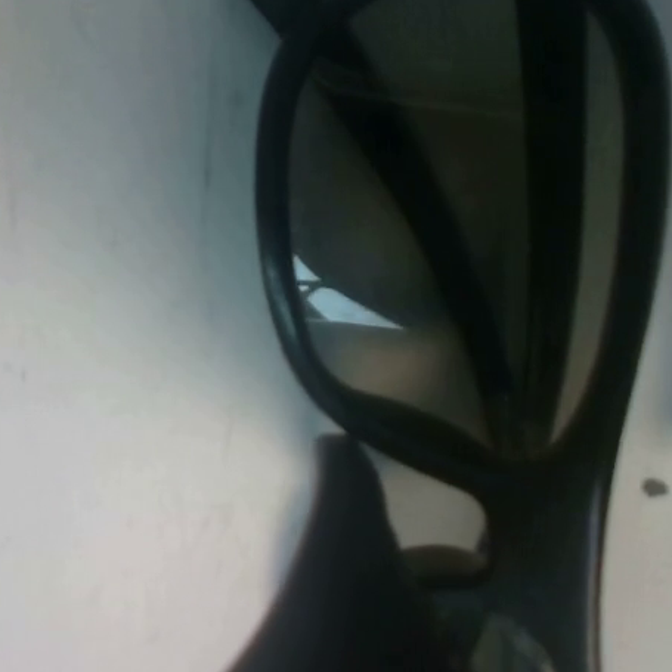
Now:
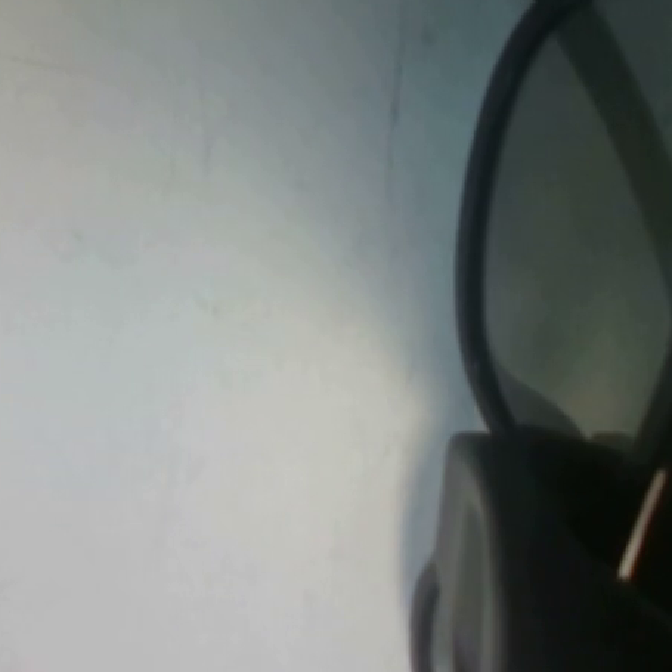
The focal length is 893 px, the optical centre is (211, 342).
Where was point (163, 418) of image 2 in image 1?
out of view
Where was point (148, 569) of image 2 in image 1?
out of view
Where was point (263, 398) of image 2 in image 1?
[89, 455]
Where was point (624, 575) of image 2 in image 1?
on the gripper
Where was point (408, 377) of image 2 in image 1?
[236, 431]
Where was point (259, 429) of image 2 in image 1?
[85, 488]
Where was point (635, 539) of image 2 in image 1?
on the gripper
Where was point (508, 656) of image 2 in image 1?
on the gripper
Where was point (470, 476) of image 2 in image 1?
on the gripper
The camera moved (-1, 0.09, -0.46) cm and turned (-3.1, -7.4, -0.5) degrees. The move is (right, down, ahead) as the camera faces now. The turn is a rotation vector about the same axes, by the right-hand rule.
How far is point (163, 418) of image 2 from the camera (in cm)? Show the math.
Match in image 1: out of view, so can't triangulate
Depth: about 15.6 cm
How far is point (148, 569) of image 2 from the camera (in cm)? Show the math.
Match in image 1: out of view, so can't triangulate
Depth: about 17.0 cm
